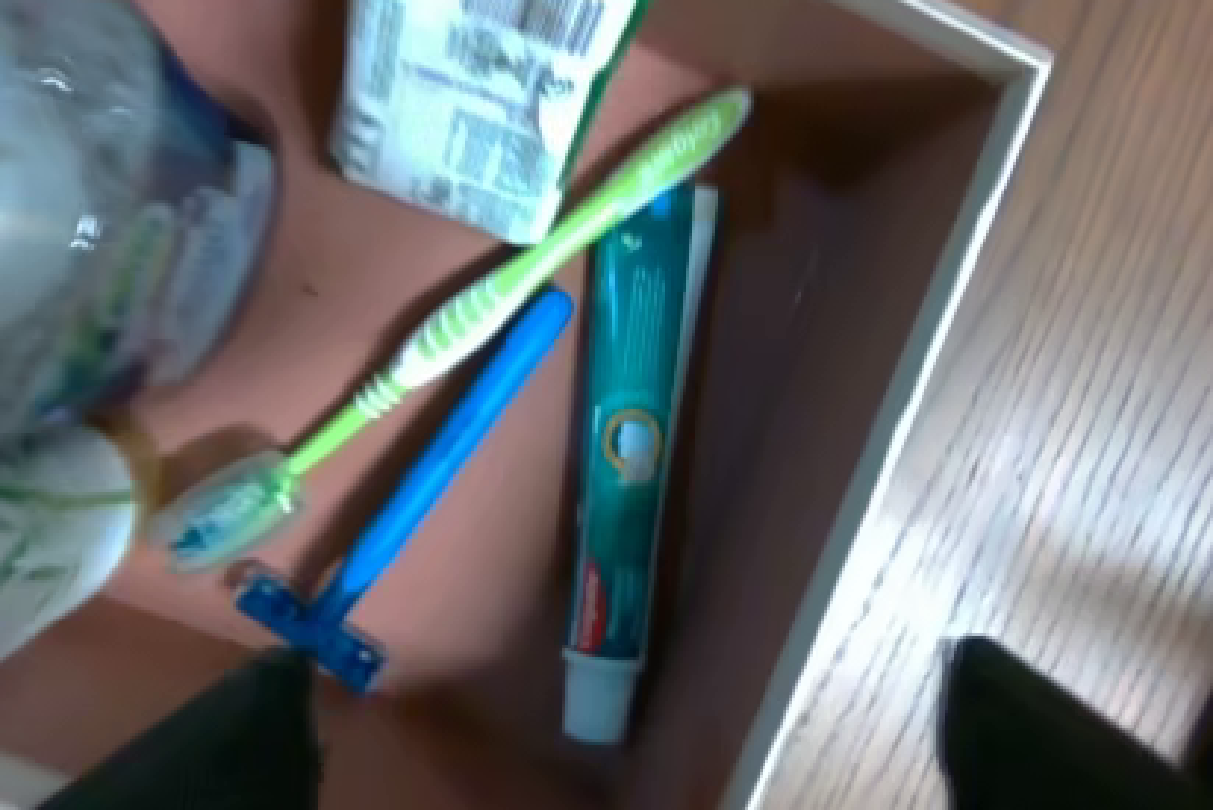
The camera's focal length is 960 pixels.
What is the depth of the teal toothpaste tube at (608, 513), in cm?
24.7
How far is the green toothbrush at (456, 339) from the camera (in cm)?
24.2
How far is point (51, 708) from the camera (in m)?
0.188
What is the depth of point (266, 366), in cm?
24.9
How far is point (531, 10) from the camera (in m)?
0.179
